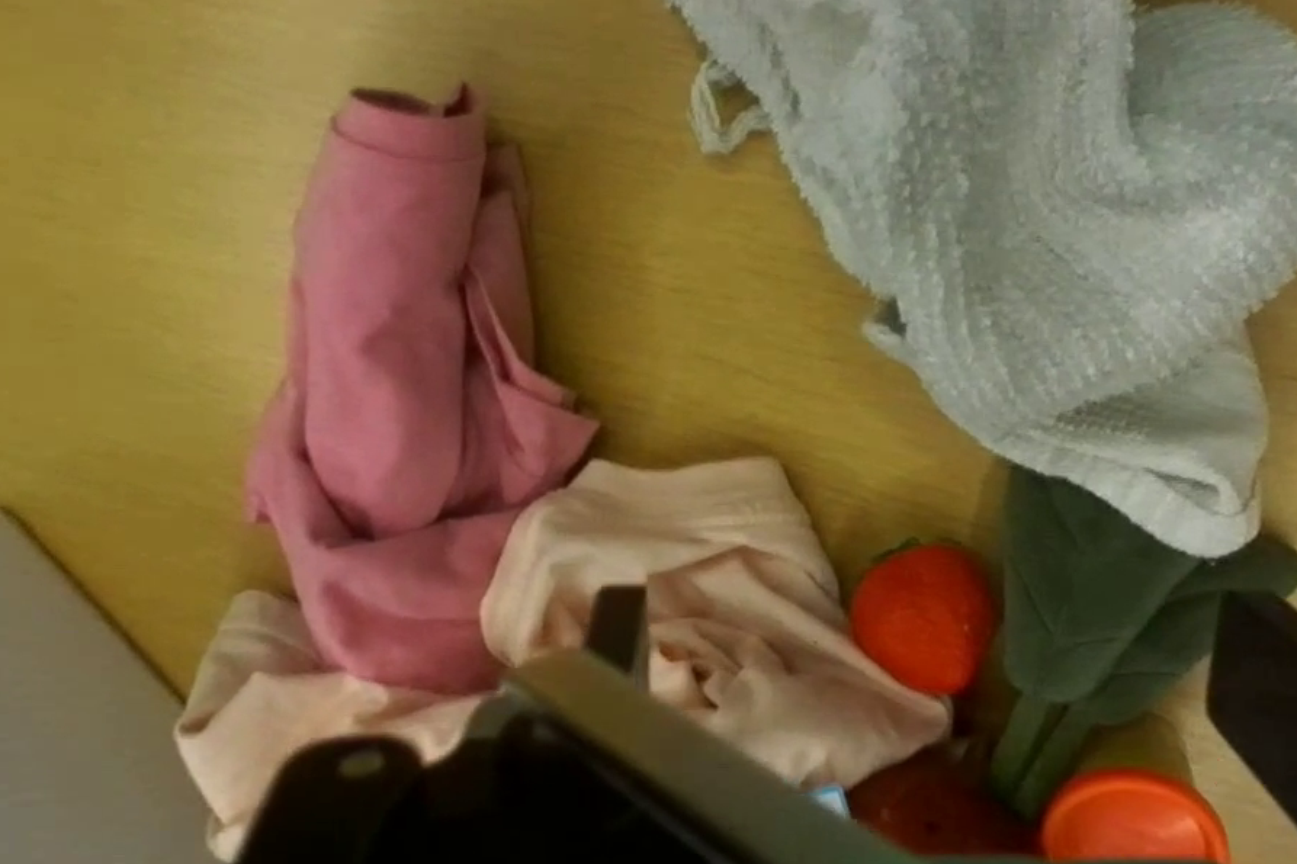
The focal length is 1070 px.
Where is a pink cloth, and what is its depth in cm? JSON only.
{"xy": [421, 432], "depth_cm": 33.4}
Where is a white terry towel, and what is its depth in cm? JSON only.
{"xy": [1074, 163], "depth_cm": 23.5}
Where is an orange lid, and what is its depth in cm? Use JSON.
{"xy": [1126, 813], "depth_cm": 30.1}
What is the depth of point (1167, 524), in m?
0.270
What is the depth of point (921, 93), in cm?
22.1
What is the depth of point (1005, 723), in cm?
33.9
